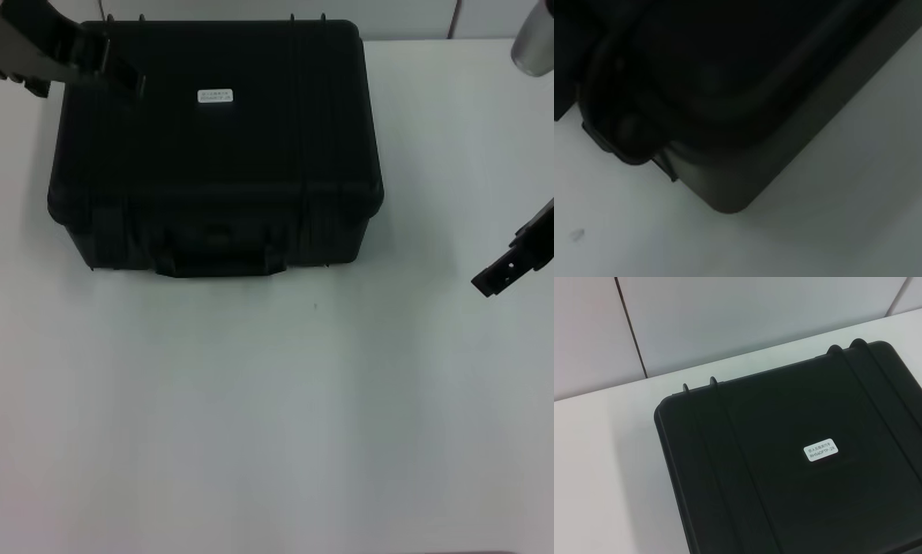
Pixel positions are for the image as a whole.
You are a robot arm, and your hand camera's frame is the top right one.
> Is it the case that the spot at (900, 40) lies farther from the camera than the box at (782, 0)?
yes
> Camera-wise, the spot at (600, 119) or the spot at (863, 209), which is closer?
the spot at (600, 119)
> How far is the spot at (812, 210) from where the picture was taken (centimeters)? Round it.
31 cm
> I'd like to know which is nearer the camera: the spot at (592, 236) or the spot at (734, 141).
the spot at (734, 141)
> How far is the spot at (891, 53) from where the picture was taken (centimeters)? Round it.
31 cm
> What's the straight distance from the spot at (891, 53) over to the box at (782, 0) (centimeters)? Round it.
11 cm
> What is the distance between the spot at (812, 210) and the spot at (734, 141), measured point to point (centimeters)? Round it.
10 cm
